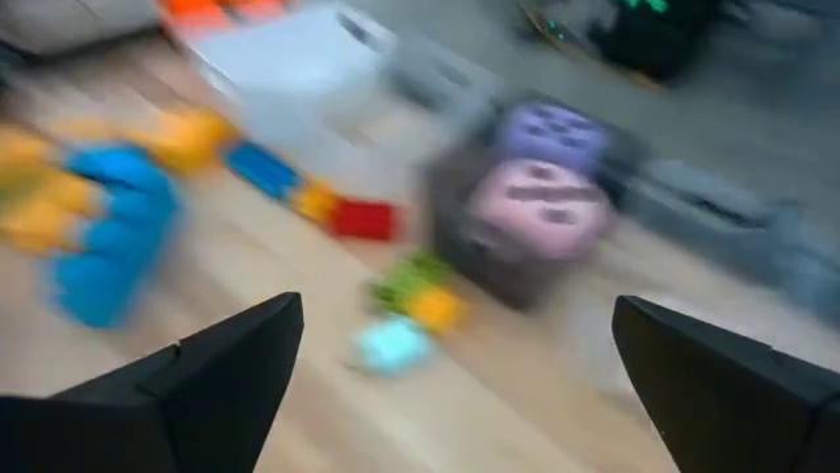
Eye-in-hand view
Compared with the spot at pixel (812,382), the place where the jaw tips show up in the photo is higher.
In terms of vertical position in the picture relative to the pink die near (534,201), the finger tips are further down.
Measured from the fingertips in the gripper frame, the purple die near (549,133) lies 10 cm right, 1 cm up and 29 cm forward.
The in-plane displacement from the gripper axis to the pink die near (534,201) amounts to 7 cm right and 3 cm down.
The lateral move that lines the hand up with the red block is 6 cm left.
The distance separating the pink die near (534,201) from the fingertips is 22 cm.
